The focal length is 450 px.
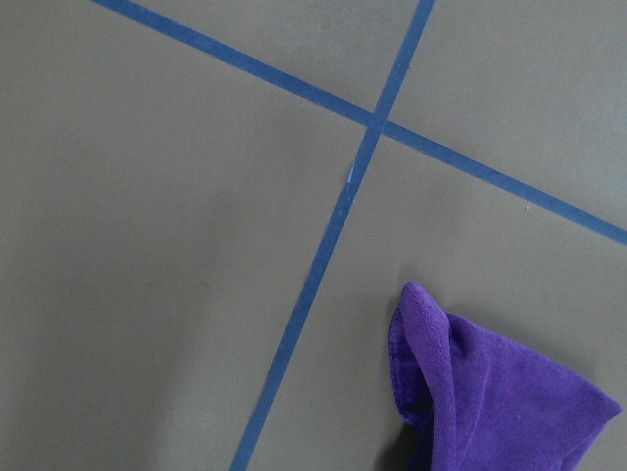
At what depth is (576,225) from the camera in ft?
1.062

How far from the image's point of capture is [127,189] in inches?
10.92

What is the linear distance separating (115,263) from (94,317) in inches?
1.37

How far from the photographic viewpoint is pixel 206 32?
0.283 m

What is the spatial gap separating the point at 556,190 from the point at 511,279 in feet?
0.233

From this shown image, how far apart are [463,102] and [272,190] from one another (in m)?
0.144

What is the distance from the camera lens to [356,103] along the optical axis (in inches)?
11.73

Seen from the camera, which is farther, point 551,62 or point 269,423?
point 551,62

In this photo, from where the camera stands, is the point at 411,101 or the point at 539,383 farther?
the point at 411,101

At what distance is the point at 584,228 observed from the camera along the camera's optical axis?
325 millimetres

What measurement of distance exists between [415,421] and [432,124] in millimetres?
198

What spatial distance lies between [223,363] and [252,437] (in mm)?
51

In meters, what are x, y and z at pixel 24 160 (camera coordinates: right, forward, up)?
(-0.173, 0.268, 0.044)

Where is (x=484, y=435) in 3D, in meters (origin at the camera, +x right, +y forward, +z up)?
(0.101, 0.269, -0.120)

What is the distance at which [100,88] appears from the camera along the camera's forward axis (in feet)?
0.900

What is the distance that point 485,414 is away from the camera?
267mm

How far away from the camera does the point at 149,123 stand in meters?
0.279

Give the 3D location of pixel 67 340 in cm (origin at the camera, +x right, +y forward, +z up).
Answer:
(-14.9, 27.3, -6.4)

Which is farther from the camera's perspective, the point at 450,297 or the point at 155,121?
the point at 450,297

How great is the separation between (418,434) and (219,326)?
15.2 cm

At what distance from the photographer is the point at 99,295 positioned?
27.5cm
